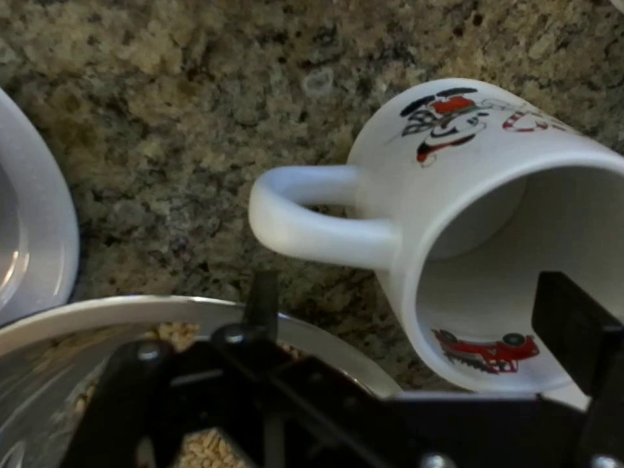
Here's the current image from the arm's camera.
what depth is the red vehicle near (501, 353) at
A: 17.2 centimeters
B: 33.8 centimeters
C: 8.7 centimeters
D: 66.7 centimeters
A
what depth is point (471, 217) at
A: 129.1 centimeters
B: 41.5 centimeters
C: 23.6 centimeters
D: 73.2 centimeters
C
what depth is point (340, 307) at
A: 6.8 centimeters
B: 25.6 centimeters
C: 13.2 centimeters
B
